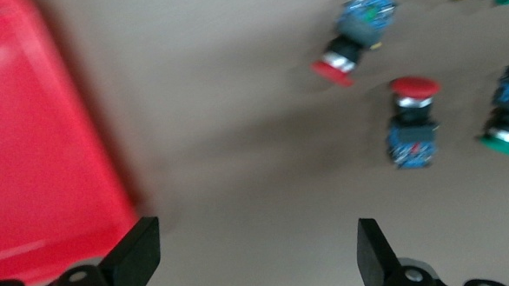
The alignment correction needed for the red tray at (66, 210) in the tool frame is 20 centimeters to the left and 7 centimeters down.
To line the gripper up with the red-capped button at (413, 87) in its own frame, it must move 6 centimeters up.
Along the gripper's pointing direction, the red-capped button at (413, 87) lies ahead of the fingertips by 13 centimeters.
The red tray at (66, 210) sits 33 centimeters from the camera.
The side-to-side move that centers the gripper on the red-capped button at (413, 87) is 13 centimeters to the right.
